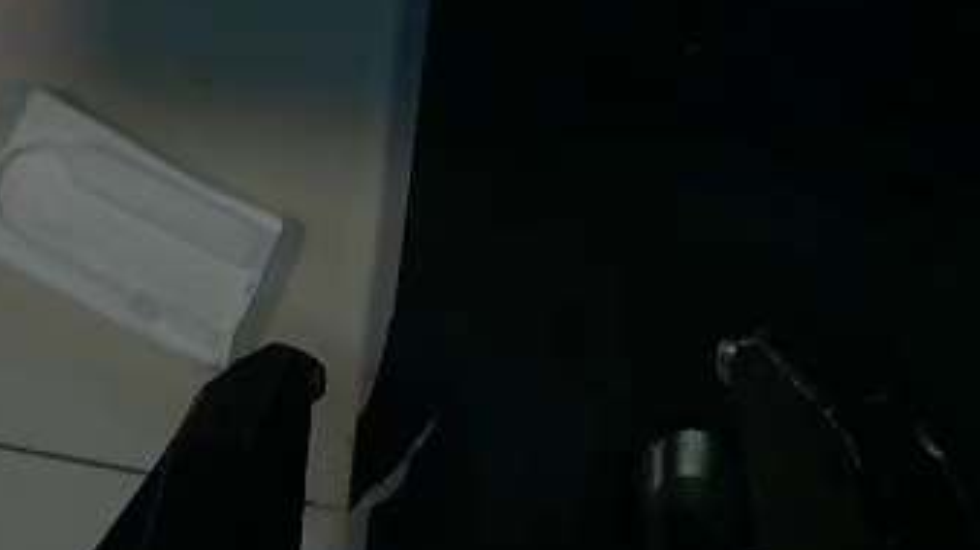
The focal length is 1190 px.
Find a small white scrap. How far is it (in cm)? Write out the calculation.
Position in the image: (85, 210)
Edges: (79, 302), (153, 157)
Apparent span = sqrt((153 - 79)^2 + (302 - 157)^2) = 163 px
True span ≈ 9.9 cm
Distance from the camera = focal length * true span / apparent span = 1190 * 9.9 / 163 = 72.3 cm
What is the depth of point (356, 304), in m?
0.69
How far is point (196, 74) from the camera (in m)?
0.69
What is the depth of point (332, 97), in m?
0.68
